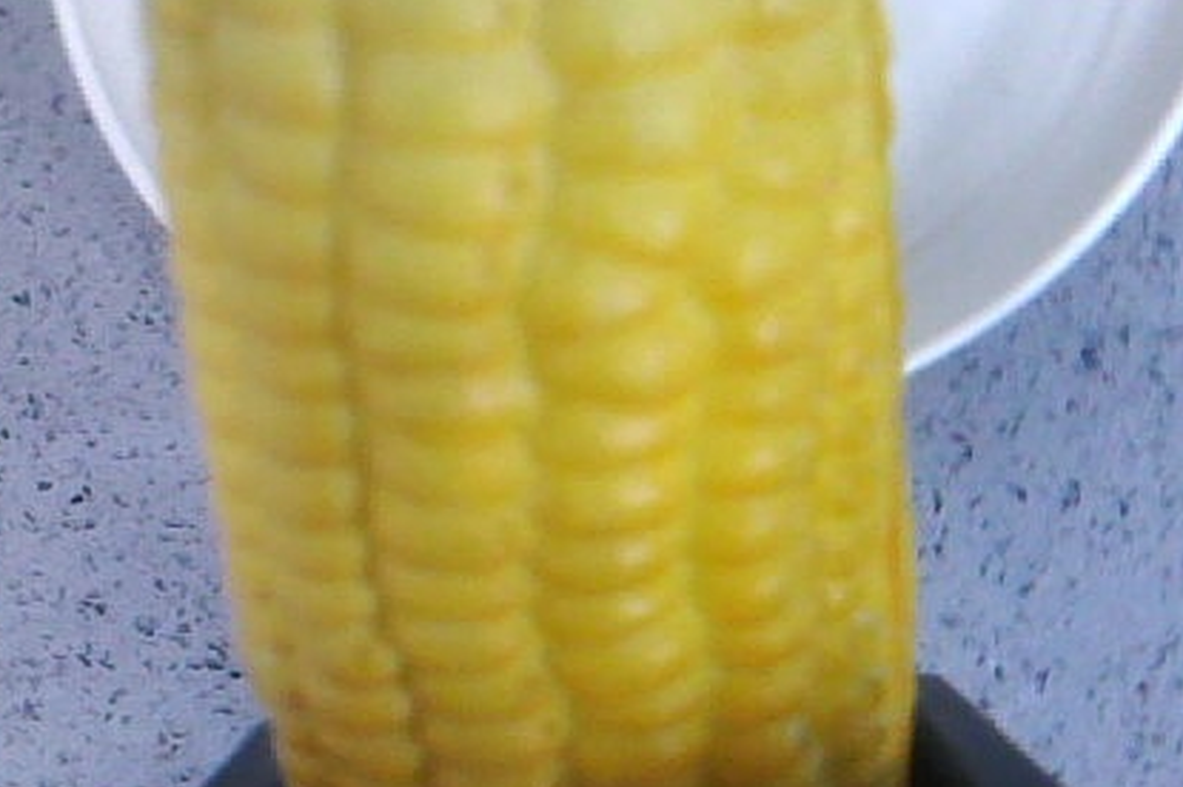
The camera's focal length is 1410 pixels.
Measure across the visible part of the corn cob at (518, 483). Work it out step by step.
Actual size ≈ 4.3 cm
Edges: (219, 498), (902, 464)
Apparent size = sqrt((902 - 219)^2 + (498 - 464)^2) = 684 px
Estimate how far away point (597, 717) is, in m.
0.085
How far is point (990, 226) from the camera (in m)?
0.228
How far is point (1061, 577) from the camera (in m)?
0.238
